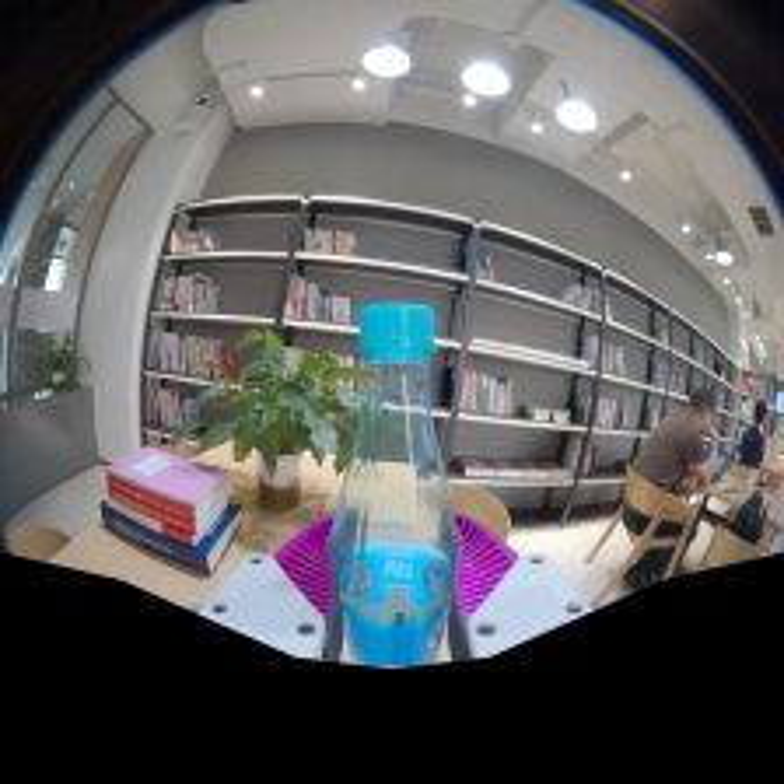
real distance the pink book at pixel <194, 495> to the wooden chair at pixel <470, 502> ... 78cm
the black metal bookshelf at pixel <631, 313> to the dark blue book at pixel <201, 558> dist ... 327cm
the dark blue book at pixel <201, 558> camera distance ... 31cm
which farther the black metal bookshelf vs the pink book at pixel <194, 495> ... the black metal bookshelf
